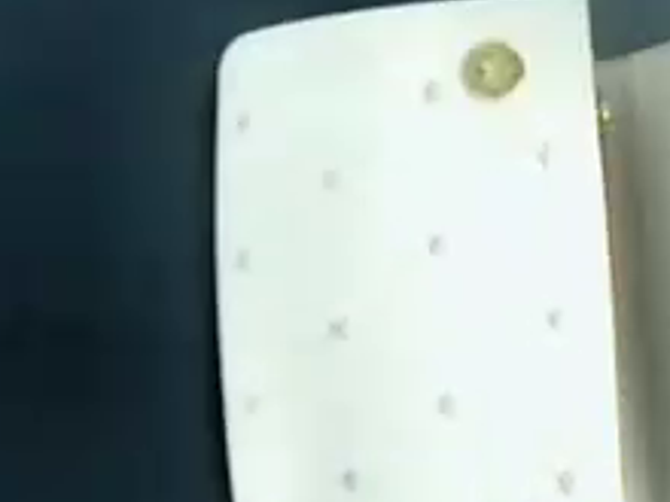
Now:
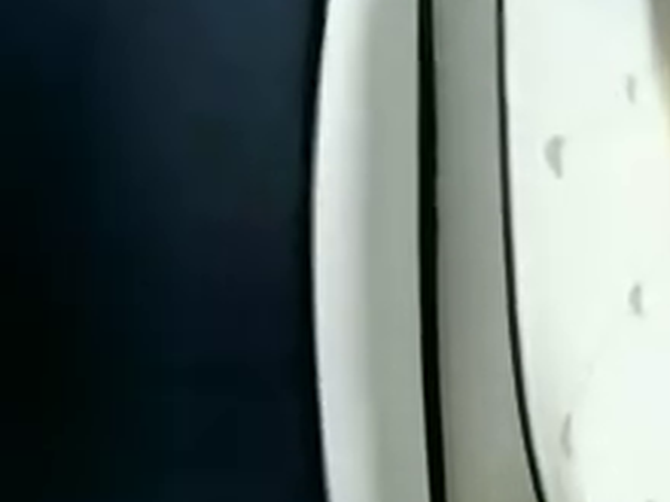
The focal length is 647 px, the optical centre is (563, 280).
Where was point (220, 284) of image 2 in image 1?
[198, 301]
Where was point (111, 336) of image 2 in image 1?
[138, 328]
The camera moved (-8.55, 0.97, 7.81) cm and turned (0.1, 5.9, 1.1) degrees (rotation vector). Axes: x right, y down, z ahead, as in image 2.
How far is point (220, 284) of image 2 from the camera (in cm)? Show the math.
Match in image 1: (198, 301)
Lens distortion: too large to triangulate
Estimated depth ≈ 11.7 cm
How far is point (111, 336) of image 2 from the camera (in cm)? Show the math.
Match in image 1: (138, 328)
Lens distortion: too large to triangulate
Estimated depth ≈ 9.9 cm
